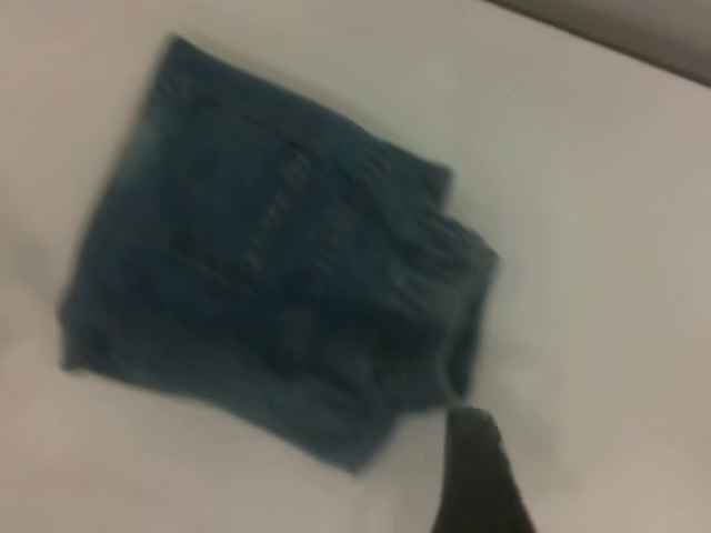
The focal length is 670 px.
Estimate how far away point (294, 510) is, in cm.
46.3
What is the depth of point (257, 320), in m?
0.46
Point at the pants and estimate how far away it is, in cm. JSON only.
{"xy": [267, 278], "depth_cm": 45.9}
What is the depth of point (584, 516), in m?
0.47
